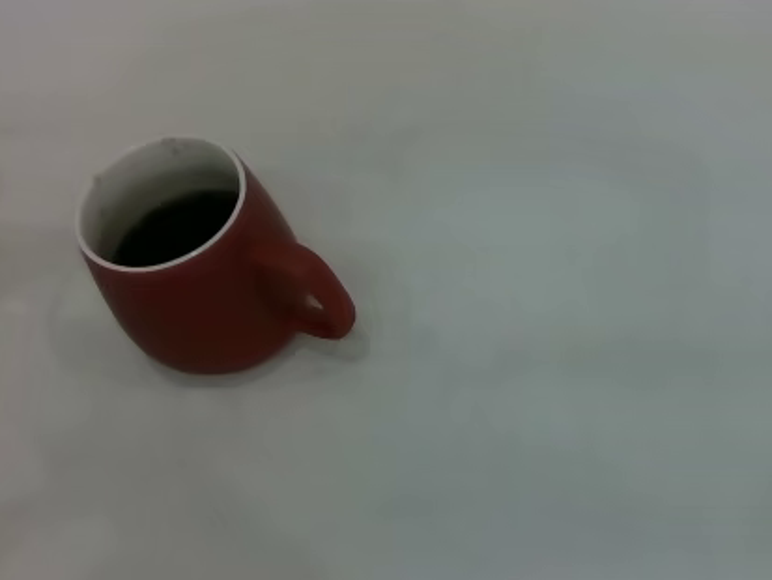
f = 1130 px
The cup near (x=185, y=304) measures 11.4 cm across.
